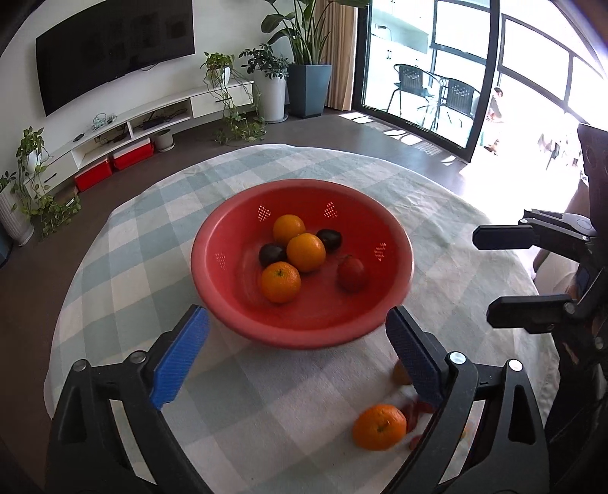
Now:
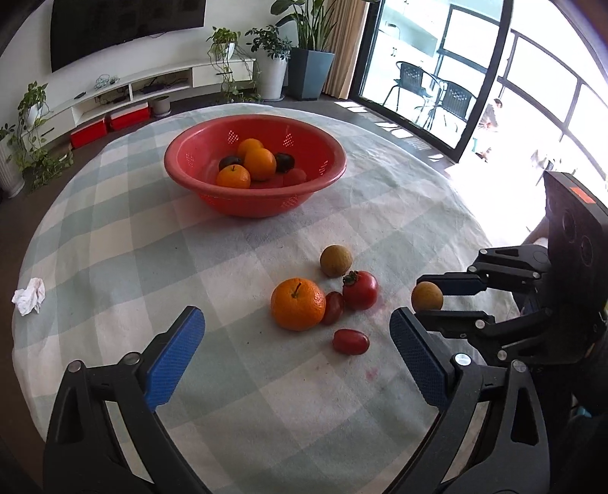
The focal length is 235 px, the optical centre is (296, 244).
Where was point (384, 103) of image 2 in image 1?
[388, 109]
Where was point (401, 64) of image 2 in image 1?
[399, 66]
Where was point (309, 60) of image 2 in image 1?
[308, 75]
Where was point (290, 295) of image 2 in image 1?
[376, 430]
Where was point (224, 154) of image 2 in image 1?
[259, 241]
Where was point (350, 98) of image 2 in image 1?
[353, 108]
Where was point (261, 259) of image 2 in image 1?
[332, 380]
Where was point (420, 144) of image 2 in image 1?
[430, 148]
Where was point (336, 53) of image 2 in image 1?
[333, 64]
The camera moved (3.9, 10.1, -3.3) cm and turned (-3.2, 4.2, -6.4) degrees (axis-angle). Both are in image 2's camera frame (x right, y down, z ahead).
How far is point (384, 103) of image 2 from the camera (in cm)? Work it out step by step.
Match in image 1: (388, 109)
Lens distortion: too large to triangulate
Depth by eye ≈ 239.0 cm
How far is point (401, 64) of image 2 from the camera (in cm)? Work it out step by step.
Match in image 1: (399, 66)
Lens distortion: too large to triangulate
Depth by eye ≈ 193.5 cm
